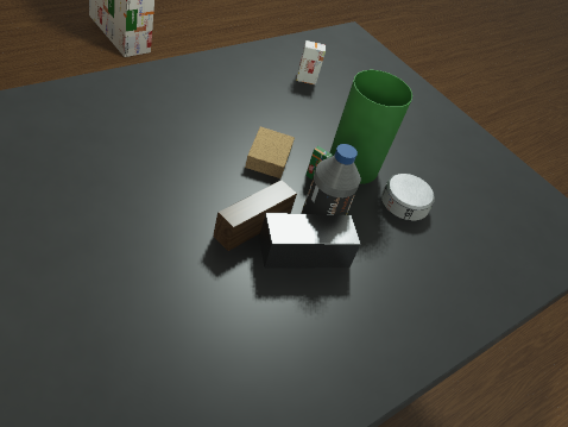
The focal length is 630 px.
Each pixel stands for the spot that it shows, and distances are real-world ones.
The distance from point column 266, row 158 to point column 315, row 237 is 20.0 cm.
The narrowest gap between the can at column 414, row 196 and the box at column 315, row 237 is 11.5 cm.
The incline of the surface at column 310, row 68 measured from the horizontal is 90°.
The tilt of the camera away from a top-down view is 46°.
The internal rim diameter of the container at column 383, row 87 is 9.6 cm.
